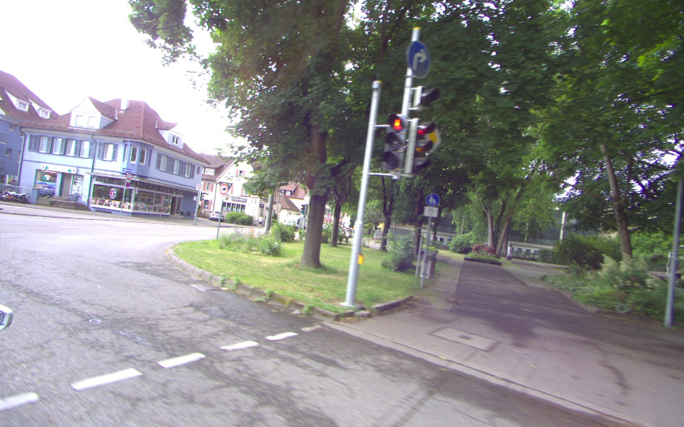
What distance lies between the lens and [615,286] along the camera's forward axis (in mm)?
11595

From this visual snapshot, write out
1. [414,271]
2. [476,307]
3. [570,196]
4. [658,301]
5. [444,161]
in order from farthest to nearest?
[570,196] → [444,161] → [414,271] → [658,301] → [476,307]

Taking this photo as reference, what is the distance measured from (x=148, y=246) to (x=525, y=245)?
61.4m

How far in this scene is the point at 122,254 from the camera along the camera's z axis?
33.0 feet

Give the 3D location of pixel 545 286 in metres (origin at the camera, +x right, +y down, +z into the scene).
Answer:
(9.39, 2.85, 16.31)

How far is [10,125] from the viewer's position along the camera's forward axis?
39.7m

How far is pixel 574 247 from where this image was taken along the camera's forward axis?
3567cm

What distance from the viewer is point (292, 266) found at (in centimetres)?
1132

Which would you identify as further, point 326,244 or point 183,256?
point 326,244

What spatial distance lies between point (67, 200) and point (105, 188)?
339 cm

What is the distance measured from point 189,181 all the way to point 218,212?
8.04 metres

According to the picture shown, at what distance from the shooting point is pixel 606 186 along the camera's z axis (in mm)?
19272

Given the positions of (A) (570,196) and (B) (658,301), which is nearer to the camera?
(B) (658,301)

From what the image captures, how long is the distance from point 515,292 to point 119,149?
119ft

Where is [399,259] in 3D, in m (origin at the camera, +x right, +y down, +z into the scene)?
(2.25, 1.39, 14.06)

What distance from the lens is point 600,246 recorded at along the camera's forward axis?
34.6 meters

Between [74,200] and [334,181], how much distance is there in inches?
1411

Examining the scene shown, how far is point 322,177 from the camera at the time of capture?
9.68 meters

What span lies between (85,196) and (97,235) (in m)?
25.1

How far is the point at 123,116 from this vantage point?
122ft

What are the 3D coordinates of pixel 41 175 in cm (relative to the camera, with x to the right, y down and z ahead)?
(-3086, -470, 3588)

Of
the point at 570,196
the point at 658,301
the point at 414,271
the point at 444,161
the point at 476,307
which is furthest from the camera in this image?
the point at 570,196

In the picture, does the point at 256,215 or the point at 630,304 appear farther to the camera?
the point at 256,215
